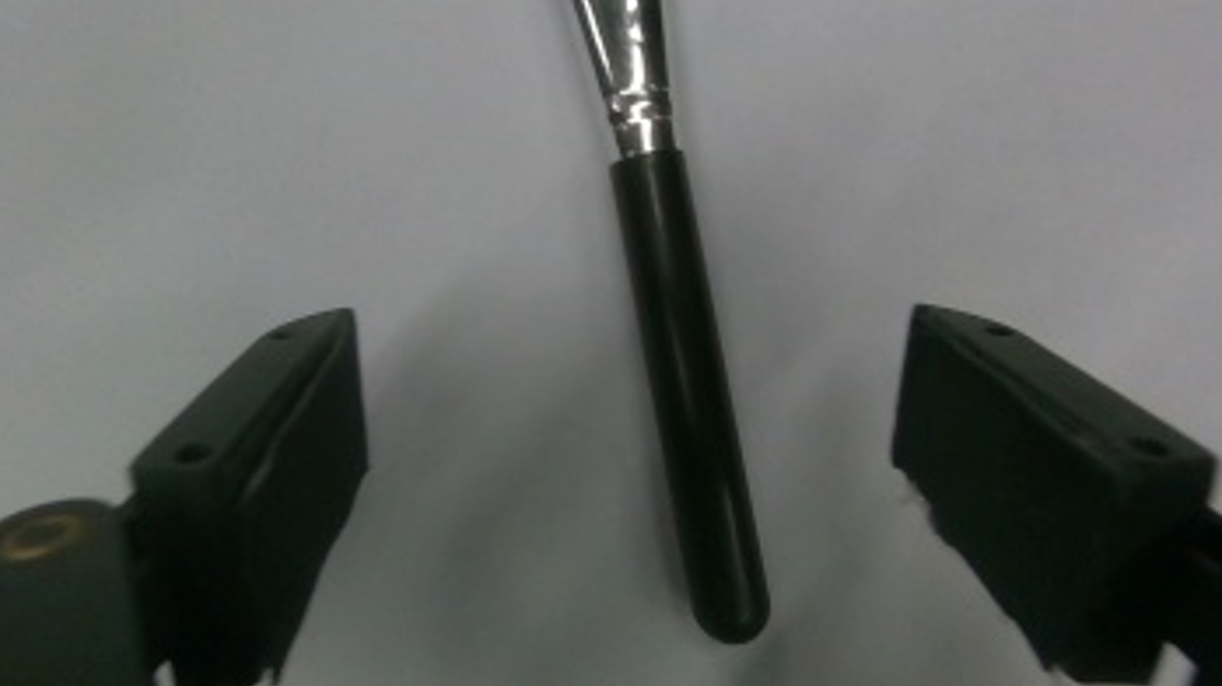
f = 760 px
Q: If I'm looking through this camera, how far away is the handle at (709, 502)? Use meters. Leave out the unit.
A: 0.112
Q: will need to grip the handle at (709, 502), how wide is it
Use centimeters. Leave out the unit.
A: 1.0
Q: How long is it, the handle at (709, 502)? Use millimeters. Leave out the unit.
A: 74
